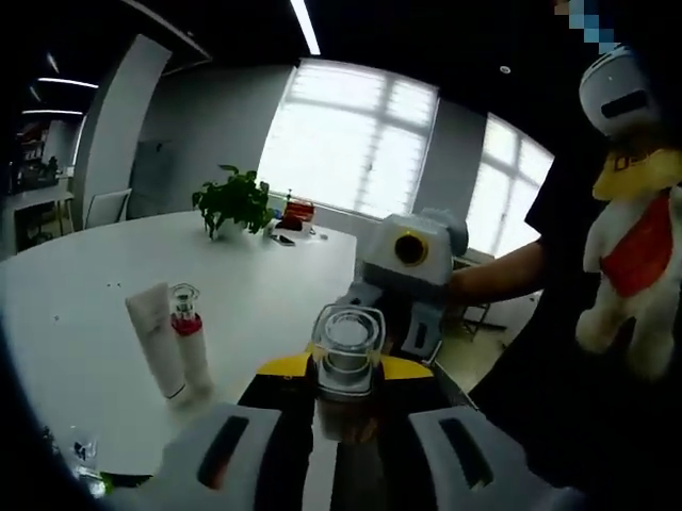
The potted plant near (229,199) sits 0.8 meters from the camera.
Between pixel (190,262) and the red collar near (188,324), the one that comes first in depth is the red collar near (188,324).
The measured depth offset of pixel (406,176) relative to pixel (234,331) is 1.9 meters.
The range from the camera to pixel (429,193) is 2.3 meters.
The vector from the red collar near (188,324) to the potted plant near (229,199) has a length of 0.8 meters.
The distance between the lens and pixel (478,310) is 2.6 meters.
